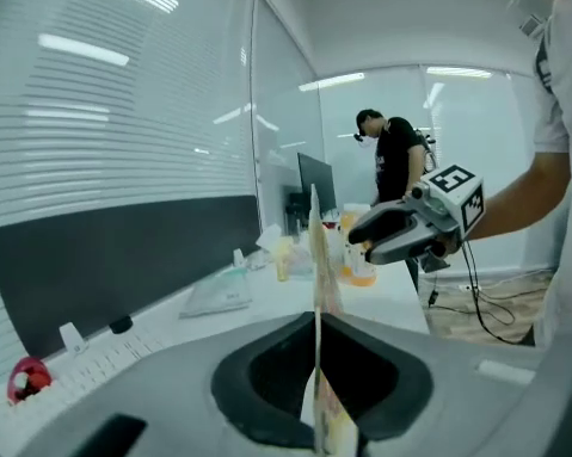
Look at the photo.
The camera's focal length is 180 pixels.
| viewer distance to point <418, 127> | 1.39 m |
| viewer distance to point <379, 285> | 0.40 m |
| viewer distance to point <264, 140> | 0.90 m |
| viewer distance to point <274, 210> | 0.98 m |
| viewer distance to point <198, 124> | 0.56 m |
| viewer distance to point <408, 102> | 1.37 m |
